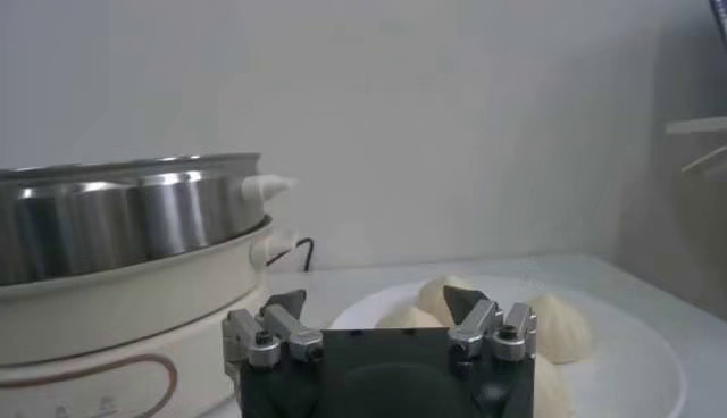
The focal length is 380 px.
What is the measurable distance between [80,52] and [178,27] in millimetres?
176

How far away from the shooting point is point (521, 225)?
67.4 centimetres

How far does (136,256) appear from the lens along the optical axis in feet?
0.88

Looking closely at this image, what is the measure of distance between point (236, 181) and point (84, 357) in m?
0.17

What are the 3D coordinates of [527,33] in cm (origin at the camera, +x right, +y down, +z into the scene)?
(26.9, -30.3, 61.9)

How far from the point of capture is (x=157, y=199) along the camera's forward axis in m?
0.27

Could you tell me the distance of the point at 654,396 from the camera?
0.932 feet

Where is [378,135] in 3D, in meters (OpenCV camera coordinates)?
(0.022, -0.137, 0.647)

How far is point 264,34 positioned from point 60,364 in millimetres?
545

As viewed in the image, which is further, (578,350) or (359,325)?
(359,325)

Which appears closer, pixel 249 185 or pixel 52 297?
pixel 52 297

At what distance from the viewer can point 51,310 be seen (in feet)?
0.81

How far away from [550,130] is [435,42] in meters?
0.25

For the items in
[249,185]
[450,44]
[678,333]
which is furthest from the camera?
[450,44]

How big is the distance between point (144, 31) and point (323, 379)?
704 mm

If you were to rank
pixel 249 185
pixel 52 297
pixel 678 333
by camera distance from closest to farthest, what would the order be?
pixel 52 297
pixel 249 185
pixel 678 333

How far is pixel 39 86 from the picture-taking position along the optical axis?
63.8cm

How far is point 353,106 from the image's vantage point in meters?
0.64

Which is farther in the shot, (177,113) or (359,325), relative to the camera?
(177,113)

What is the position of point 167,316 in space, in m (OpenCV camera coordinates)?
(-0.153, 0.078, 0.286)

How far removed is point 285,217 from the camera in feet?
2.21

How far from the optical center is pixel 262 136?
64.9 centimetres

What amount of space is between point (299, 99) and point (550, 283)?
495 millimetres
